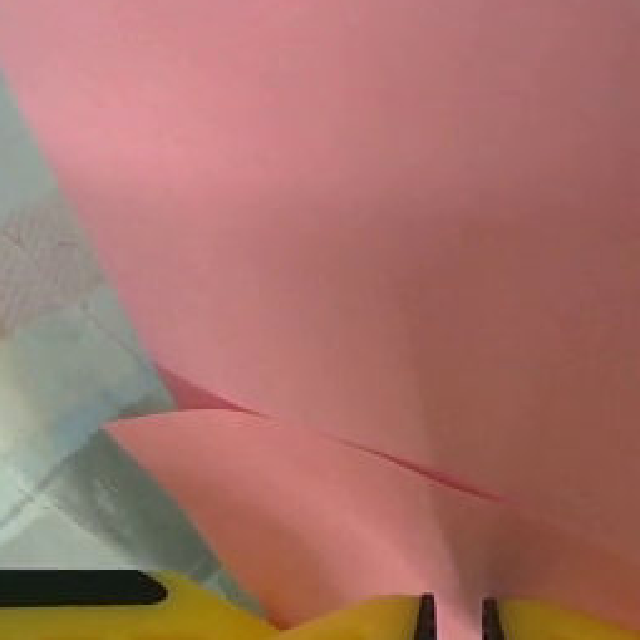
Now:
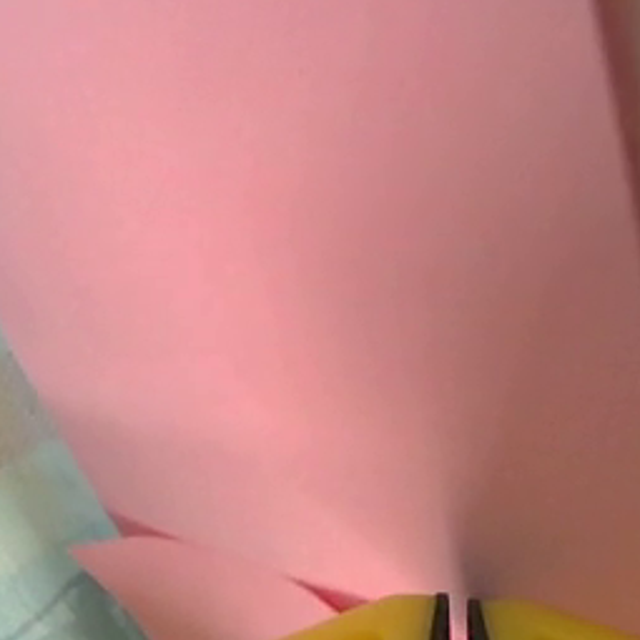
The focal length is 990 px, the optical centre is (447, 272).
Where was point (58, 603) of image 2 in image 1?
[53, 483]
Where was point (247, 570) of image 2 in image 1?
[312, 416]
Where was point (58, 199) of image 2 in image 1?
out of view
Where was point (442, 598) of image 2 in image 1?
on the gripper
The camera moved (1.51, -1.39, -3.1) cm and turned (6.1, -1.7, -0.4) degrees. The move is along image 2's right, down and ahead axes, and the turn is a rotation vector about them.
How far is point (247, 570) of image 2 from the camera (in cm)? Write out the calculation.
In image 1: (312, 416)
Lens distortion: small
With the camera's turn undone = (312, 416) rotated by (-6.1, 1.7, 0.4) degrees = (338, 524)
Parallax in x = 338 − 247 = 91 px
Pixels from centre = 338 − 447 = -109 px
Depth = (focal length × move right − pixels from centre × move ahead) / parallax = (990 × 1.51 − (-109) × (-3.1)) / 91 = (1494.9 − 337.9) / 91 = 1157 / 91 = 12.7 cm
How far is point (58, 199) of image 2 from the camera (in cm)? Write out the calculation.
In image 1: out of view, so can't triangulate
Depth ≈ 11.3 cm
